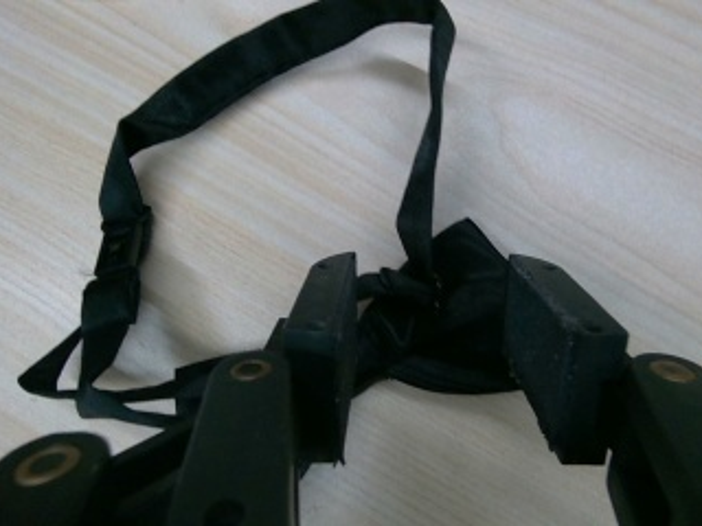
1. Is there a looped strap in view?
Yes.
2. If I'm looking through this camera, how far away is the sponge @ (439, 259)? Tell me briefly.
I don't see any sponge in this image.
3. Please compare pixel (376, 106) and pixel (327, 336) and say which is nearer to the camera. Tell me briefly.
Pixel (327, 336) is closer to the camera.
